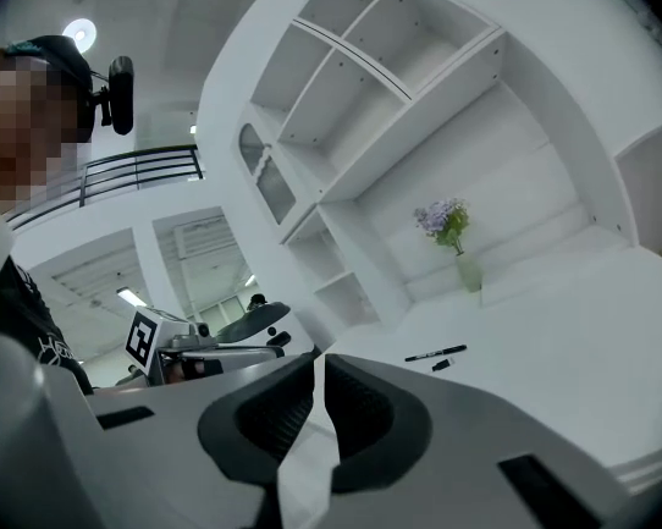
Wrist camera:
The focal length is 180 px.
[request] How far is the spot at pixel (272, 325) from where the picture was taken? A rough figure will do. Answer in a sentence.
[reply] In camera coordinates, the spot at pixel (272, 325) has a depth of 1.05 meters.
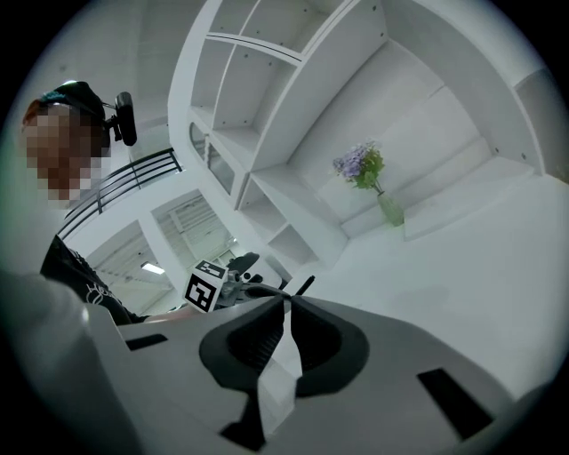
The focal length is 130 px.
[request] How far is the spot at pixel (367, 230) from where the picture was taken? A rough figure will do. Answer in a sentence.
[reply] In camera coordinates, the spot at pixel (367, 230) has a depth of 0.57 meters.
